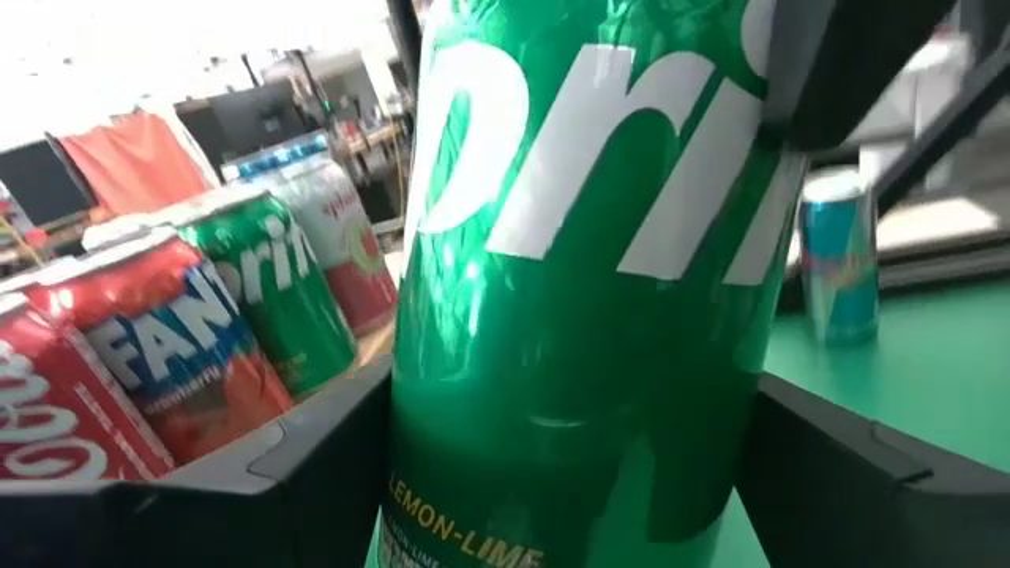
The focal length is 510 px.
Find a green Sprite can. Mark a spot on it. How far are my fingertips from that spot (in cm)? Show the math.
Where the fingertips would meet: pixel (557, 377), depth ≈ 11.0 cm
Green Sprite can: pixel (605, 188), depth ≈ 6.3 cm
Ahead = object depth − fingertip depth = 6.3 − 11.0 = -4.7 cm
Right of the fingertips ≈ 0.2 cm
Down from the fingertips ≈ -3.1 cm
Total distance = √(ahead² + right² + down²) = √((-4.7)² + 0.2² + (-3.1)²) = 5.6 cm
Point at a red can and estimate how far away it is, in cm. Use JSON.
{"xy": [79, 436], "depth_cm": 17.0}
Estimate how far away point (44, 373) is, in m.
0.165
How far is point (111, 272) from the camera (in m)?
0.202
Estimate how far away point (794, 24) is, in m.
0.055
